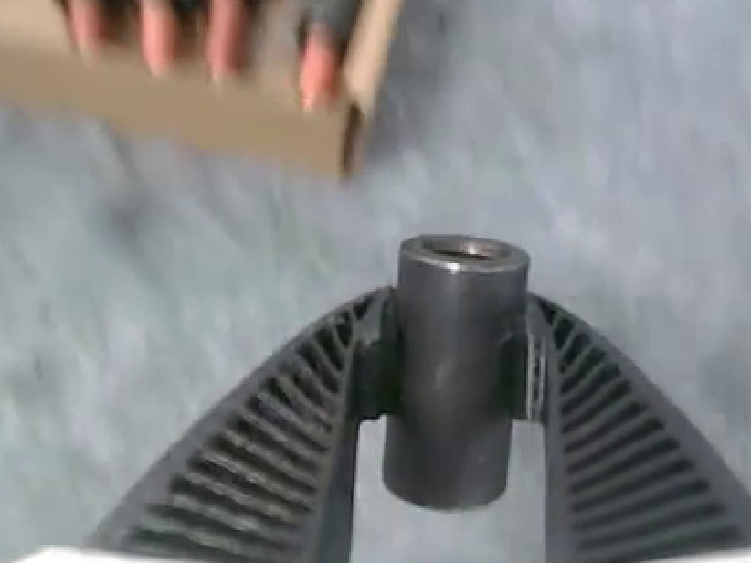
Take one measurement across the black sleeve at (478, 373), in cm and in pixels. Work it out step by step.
True span ≈ 1.8 cm
Edges: (401, 369), (524, 376)
Span in pixels = √((524 − 401)² + (376 − 369)²) = 123 px
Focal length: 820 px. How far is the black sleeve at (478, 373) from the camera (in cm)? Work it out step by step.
Depth = focal length × true span ÷ span in pixels = 820 × 1.8 ÷ 123 = 12.0 cm
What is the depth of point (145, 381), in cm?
18.7
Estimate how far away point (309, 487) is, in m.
0.088
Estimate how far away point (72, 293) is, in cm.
19.4
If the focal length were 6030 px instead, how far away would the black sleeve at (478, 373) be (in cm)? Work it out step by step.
Depth = focal length × true span ÷ span in pixels = 6030 × 1.8 ÷ 123 = 88.2 cm
